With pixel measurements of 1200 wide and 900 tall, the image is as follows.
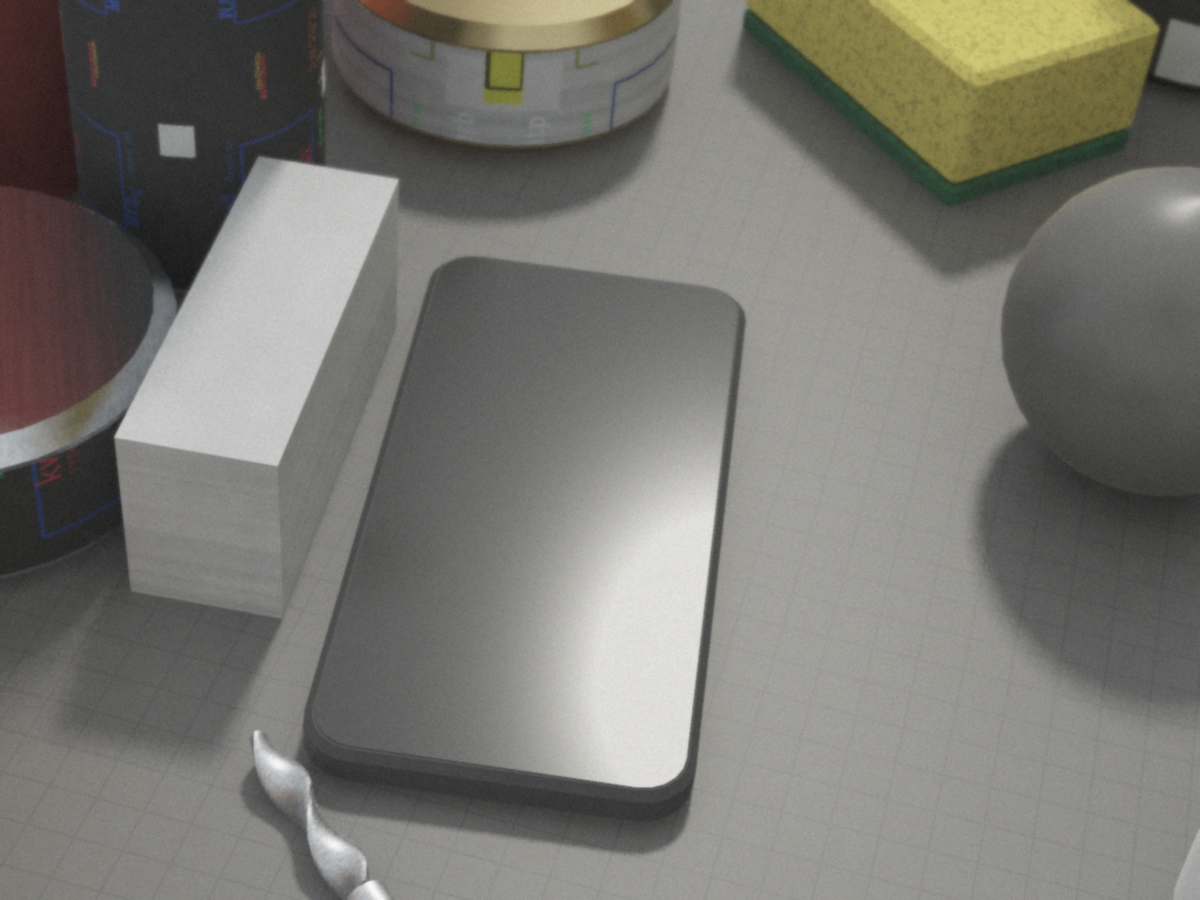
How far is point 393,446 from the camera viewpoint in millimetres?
421

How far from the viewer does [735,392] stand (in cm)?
44.2

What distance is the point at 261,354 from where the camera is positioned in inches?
15.42

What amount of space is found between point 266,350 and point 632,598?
0.266 ft

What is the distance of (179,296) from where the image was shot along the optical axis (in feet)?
1.518

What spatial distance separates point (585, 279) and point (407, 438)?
6.4 centimetres

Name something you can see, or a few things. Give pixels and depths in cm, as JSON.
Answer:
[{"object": "phone", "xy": [539, 546], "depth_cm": 40.4}, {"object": "block", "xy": [260, 389], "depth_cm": 38.5}]

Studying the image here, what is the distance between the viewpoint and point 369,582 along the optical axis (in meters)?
0.394

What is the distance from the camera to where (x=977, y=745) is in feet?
1.269

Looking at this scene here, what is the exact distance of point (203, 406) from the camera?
0.380 meters

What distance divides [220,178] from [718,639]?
140mm

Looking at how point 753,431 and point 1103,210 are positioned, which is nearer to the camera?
point 1103,210

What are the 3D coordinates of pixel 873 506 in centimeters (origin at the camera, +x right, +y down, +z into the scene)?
(5.5, 1.1, 43.1)

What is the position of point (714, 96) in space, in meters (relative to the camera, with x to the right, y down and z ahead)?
(0.029, -0.088, 0.535)

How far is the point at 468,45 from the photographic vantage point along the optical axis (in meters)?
0.487

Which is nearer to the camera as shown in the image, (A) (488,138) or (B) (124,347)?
(B) (124,347)

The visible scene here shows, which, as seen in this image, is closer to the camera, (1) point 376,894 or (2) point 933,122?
(1) point 376,894

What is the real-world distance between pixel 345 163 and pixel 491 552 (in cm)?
13.8
